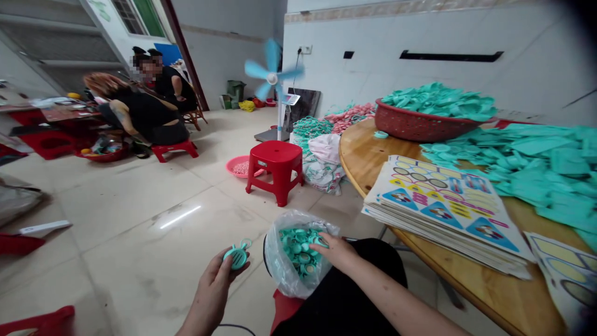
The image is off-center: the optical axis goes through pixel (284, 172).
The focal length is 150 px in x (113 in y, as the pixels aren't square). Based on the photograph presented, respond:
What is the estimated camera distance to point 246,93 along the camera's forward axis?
3.48 meters

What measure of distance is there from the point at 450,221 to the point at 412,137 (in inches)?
18.39

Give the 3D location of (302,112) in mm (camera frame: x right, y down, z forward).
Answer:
(230, -1028, 1892)

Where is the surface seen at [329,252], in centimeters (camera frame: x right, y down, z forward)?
(9.6, 22.9, 31.4)

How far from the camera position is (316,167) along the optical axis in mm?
1212

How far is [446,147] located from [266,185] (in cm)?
86.2

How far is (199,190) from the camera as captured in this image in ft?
4.04

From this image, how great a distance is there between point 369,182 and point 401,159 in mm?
156

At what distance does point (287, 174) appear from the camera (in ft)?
3.03

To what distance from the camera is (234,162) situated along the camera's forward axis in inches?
59.63

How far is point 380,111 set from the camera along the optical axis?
592 mm

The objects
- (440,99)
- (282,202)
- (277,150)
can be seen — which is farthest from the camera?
(282,202)

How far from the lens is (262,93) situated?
3.622ft

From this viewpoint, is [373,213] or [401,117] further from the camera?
[401,117]

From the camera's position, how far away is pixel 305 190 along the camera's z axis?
128.6cm

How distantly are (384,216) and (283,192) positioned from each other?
0.77 meters

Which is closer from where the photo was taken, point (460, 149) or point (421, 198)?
point (421, 198)

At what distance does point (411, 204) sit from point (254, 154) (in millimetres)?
786

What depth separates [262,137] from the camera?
2012 millimetres

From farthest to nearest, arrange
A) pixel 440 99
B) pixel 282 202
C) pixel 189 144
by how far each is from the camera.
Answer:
pixel 189 144, pixel 282 202, pixel 440 99

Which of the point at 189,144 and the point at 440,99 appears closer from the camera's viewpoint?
the point at 440,99

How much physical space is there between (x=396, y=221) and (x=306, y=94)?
6.574 ft

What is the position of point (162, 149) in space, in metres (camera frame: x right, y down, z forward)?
(-1.208, -0.295, 1.436)
